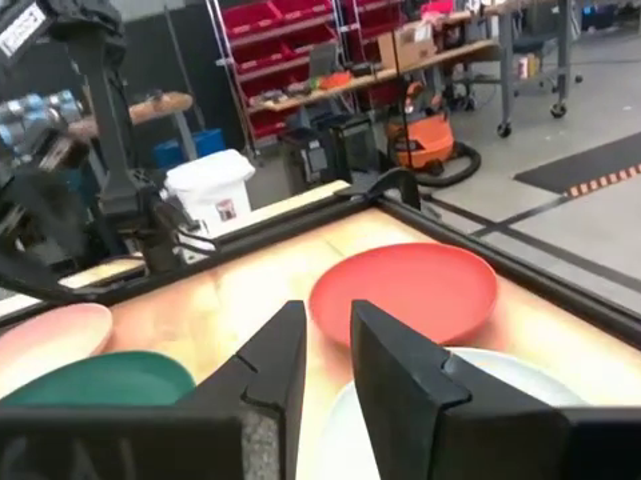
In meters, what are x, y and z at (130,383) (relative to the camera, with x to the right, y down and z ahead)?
(-0.190, 0.143, 0.412)

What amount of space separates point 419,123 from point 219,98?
192.1 cm

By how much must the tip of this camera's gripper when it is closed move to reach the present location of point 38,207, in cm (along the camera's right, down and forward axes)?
(-24.0, -4.7, 23.4)

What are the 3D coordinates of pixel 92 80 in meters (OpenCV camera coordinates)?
(-0.302, -0.211, 0.545)

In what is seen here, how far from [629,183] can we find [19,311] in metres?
2.746

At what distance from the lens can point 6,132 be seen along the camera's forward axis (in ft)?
7.297

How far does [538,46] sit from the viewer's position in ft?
11.367

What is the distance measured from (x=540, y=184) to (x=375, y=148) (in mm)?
1065

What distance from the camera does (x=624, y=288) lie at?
1.666 m

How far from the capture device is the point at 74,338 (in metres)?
0.554

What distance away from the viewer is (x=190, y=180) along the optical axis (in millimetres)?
2182

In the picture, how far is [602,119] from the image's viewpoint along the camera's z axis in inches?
130.54

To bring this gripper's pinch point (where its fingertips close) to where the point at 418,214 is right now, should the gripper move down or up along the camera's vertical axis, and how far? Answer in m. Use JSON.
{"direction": "up", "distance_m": 0.057}

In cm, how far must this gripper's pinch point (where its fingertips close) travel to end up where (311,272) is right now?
47.6

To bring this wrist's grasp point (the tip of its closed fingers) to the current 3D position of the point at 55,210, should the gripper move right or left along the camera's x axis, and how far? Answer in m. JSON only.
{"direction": "left", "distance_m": 0.231}

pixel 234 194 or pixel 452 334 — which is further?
pixel 234 194

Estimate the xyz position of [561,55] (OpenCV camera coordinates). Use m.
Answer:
(1.885, -1.456, 3.547)

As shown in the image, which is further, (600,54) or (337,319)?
(600,54)

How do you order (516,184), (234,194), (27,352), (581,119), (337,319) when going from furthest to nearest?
(581,119)
(516,184)
(234,194)
(27,352)
(337,319)

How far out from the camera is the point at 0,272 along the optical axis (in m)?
0.339

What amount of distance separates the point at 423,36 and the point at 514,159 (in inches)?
40.87

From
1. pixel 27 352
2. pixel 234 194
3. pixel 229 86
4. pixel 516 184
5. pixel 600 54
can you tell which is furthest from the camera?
pixel 600 54

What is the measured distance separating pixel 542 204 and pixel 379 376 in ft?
8.464

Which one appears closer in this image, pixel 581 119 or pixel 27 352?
pixel 27 352

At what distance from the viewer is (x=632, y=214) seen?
211.6 cm

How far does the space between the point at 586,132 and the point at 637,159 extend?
0.610 m

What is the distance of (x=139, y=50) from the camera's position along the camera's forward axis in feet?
11.921
